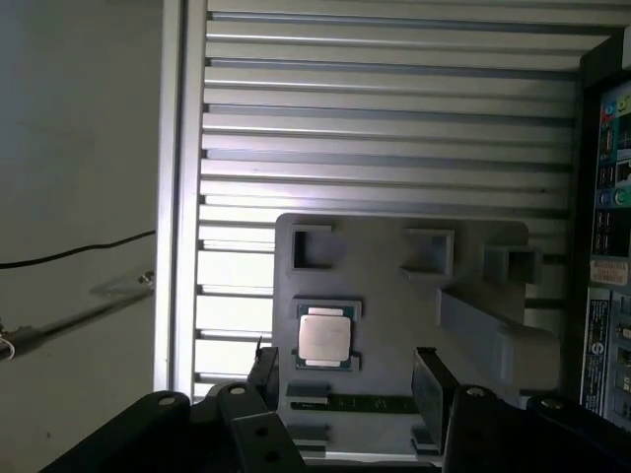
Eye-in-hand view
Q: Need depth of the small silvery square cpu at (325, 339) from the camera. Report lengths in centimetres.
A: 32.2 centimetres
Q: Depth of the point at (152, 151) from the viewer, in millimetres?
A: 1158 millimetres
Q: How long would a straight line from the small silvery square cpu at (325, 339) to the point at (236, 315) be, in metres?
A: 0.083 metres
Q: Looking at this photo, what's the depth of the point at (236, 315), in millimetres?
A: 344 millimetres
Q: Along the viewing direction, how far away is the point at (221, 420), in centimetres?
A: 10.2 centimetres
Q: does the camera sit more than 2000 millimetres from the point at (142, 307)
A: No
